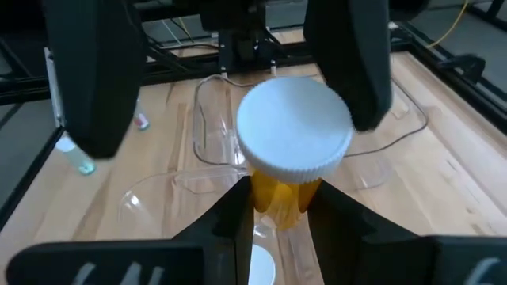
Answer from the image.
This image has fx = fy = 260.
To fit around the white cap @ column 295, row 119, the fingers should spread 30 millimeters.
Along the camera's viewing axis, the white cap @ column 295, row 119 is 68 millimeters out.
